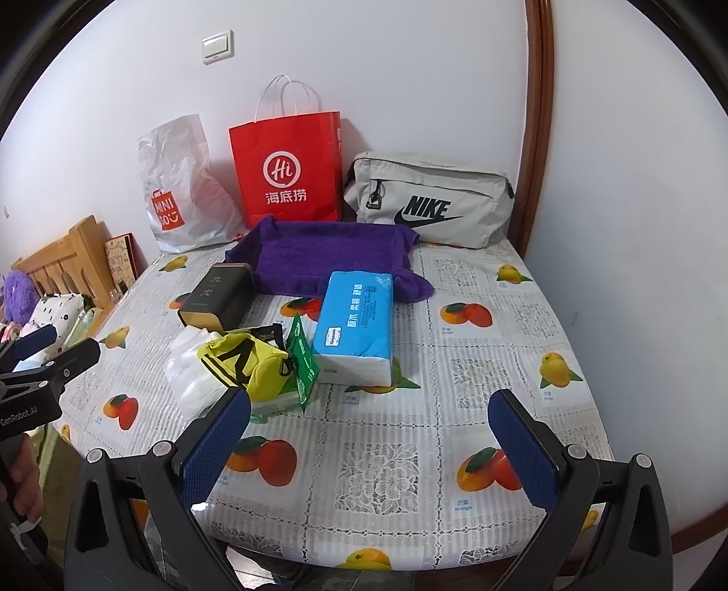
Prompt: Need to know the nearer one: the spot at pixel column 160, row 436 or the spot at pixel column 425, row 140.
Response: The spot at pixel column 160, row 436

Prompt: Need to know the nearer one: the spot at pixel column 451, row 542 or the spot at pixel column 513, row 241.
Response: The spot at pixel column 451, row 542

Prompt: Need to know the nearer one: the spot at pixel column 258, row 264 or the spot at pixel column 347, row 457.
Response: The spot at pixel column 347, row 457

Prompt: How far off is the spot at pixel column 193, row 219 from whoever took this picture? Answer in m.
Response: Approximately 0.512 m

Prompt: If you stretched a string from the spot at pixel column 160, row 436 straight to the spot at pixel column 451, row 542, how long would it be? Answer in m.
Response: Approximately 0.347 m

